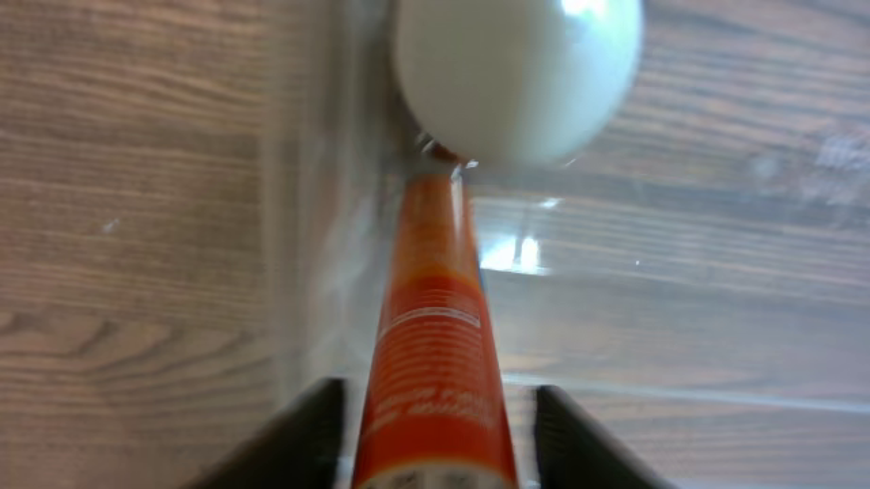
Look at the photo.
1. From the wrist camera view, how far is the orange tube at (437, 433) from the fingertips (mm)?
28
